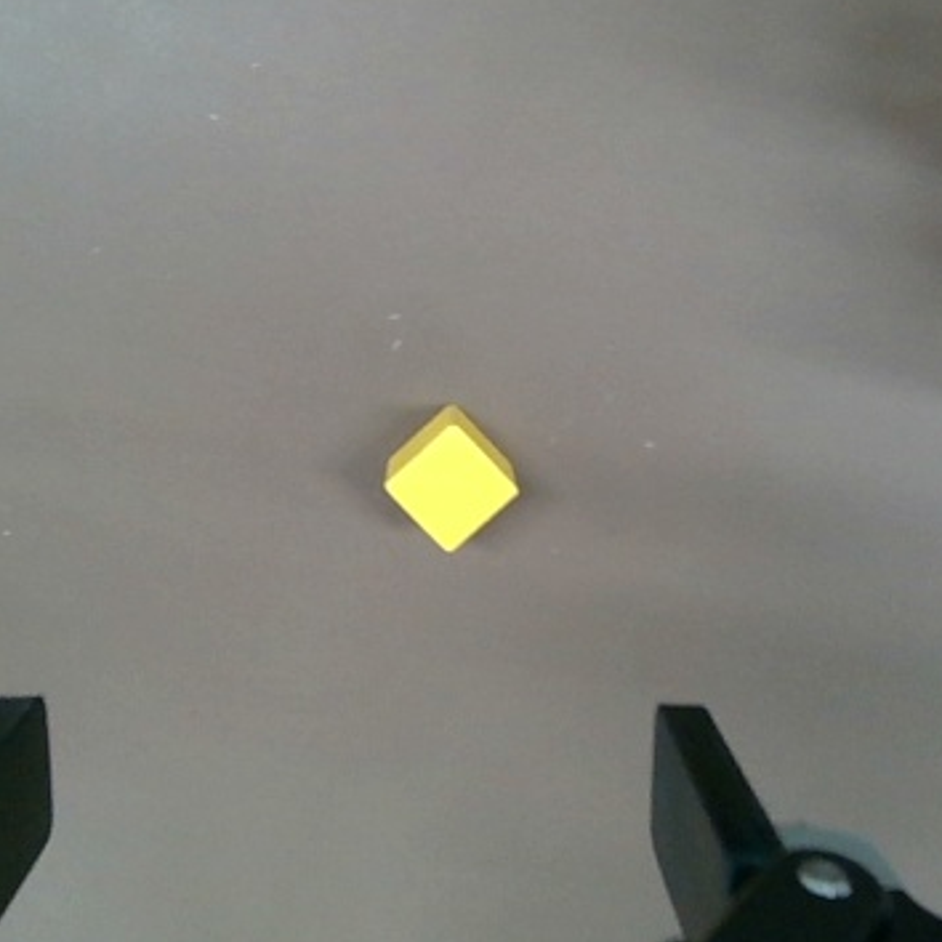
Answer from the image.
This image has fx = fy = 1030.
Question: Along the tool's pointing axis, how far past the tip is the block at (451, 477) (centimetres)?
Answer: Roughly 35.0 cm ahead of the tips.

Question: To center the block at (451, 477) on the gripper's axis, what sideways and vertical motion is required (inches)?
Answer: The gripper should go 1.0 in right and 1.7 in down.

